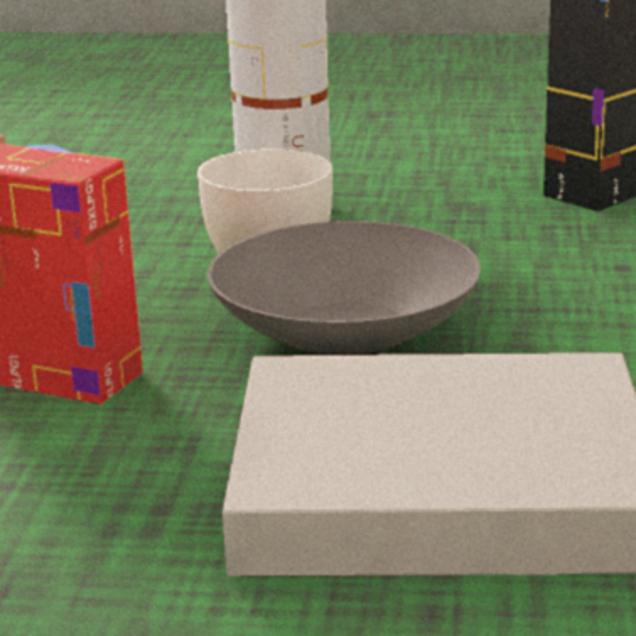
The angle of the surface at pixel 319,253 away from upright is 44°.
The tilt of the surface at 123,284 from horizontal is 90°.
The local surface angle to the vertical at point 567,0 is 0°.
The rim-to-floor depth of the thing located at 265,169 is 1.8 in.
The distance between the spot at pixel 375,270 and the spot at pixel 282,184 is 4.0 in.
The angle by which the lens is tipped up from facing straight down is 67°.
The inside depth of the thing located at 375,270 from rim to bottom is 1.2 in.
